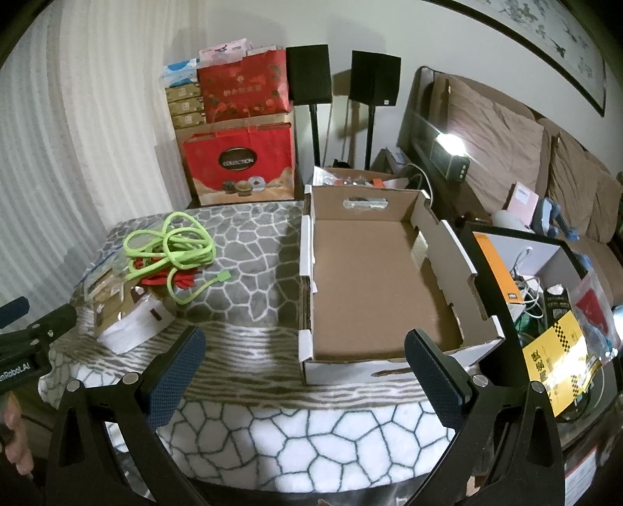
In this photo, of the surface at x=233, y=289 and the surface at x=450, y=104, the more distant one is the surface at x=450, y=104.
Of the surface at x=334, y=75 and the surface at x=206, y=109, the shallower in depth is the surface at x=206, y=109.
The surface at x=441, y=237 has a depth from the camera of 27.2 cm.
In camera coordinates, the surface at x=463, y=291 has a depth of 22.0 cm.
The surface at x=278, y=308 sits 26.1 cm from the camera.
Taking depth into account, the surface at x=206, y=109 and the surface at x=450, y=104 are 88.7 cm apart.
